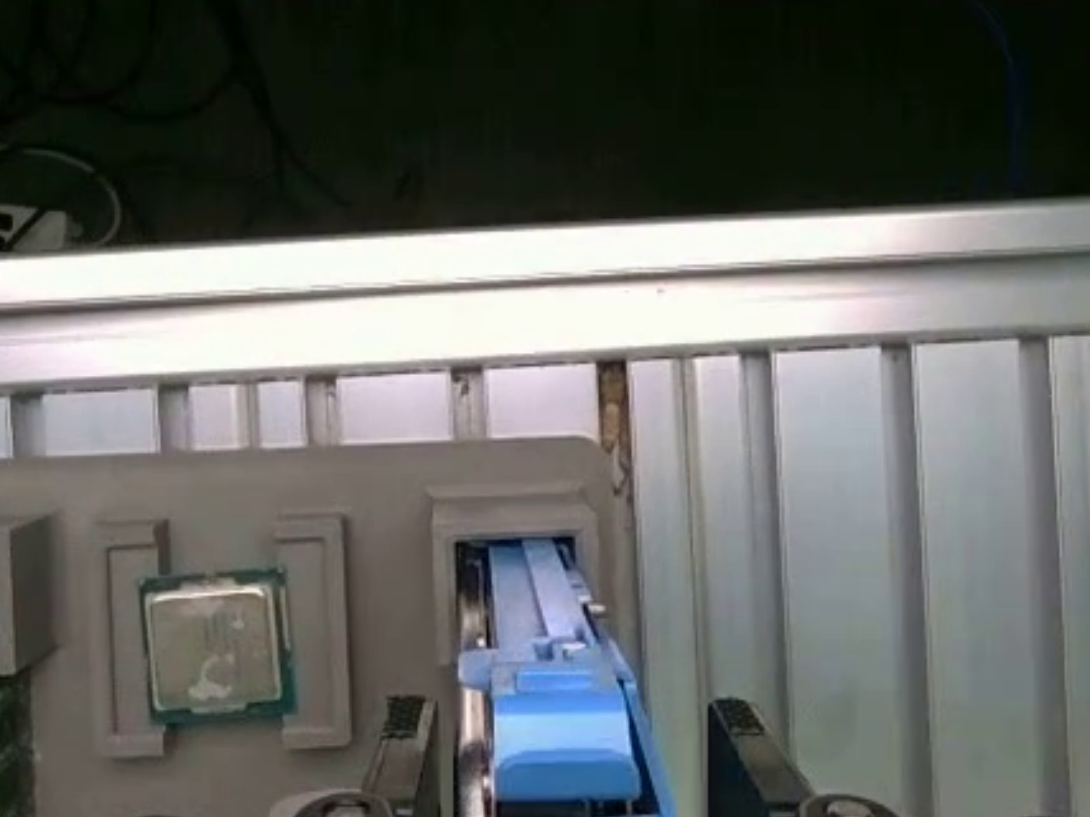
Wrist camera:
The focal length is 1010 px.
In the OpenGL convention, where the camera looks down the negative z axis, which object has a z value nearer to zero, the disk or the processor chip at (215,645)?

the disk

After a left-right flip of the image, is the processor chip at (215,645) to the left or right of the disk?

right

Should a rope on the processor chip at (215,645) be pulled rightwards to centre it in the frame?

yes

